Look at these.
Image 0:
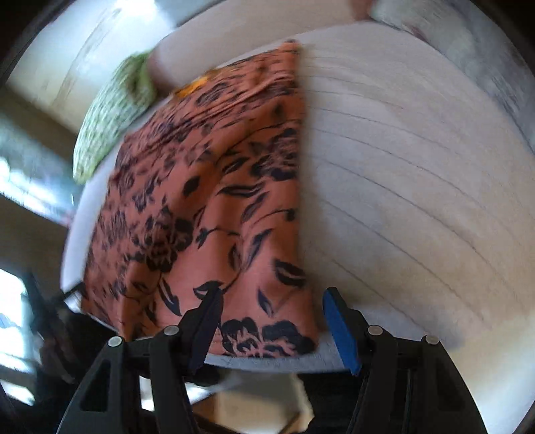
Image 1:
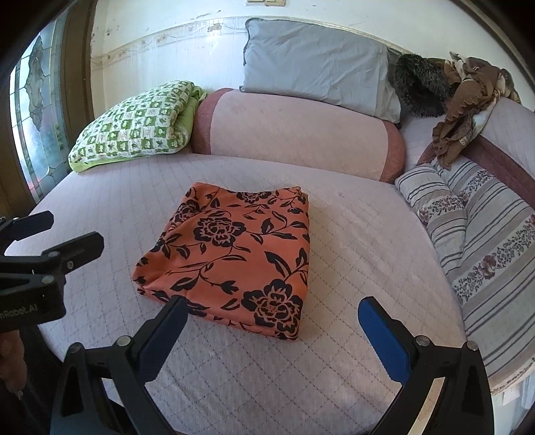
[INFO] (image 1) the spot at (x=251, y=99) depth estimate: 62.5 cm.
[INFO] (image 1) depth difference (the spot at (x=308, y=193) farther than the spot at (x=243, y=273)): 24.3 cm.
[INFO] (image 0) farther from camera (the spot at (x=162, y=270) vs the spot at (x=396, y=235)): The spot at (x=162, y=270).
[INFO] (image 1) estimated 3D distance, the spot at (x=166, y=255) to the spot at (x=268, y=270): 15.3 cm.
